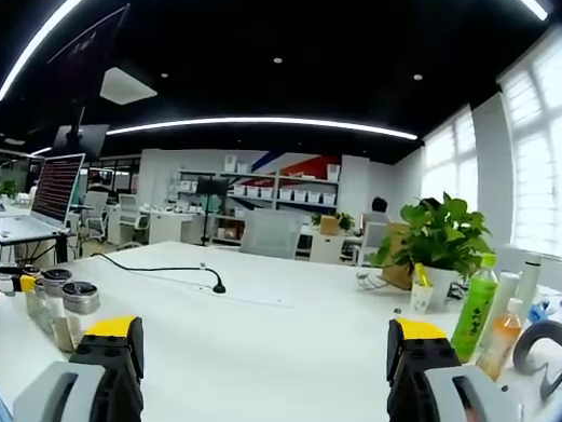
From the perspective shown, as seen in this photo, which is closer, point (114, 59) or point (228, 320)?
point (228, 320)

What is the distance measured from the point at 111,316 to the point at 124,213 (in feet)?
11.809

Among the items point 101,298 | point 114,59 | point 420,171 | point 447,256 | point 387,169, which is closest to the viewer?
point 101,298

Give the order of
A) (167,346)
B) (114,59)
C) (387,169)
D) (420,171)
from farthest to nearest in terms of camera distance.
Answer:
(387,169)
(420,171)
(114,59)
(167,346)

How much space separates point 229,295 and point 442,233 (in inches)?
24.96

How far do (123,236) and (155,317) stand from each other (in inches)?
148.78

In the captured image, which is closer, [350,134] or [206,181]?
[206,181]

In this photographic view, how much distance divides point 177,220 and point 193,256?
2.658 meters

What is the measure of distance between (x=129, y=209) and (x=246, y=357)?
3704 mm

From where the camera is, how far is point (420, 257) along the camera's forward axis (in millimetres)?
598

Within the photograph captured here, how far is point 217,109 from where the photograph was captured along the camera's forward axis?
11.848 ft

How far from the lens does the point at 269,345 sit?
0.355 metres

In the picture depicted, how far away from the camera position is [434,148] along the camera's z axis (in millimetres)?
3169

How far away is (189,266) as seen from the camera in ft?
2.552

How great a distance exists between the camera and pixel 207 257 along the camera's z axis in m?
0.964

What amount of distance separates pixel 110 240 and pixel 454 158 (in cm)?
577.0

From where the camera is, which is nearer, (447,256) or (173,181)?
(447,256)

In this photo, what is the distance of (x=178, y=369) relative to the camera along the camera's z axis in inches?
9.51

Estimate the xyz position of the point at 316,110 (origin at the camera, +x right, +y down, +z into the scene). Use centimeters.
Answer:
(60.0, -164.6, 345.1)

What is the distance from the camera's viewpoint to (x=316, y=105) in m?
3.272

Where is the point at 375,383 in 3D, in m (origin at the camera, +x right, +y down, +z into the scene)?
(0.151, 0.260, 0.250)

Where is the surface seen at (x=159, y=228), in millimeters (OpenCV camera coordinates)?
(-1890, 261, 3169)

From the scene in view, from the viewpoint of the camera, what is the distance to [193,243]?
4008 millimetres
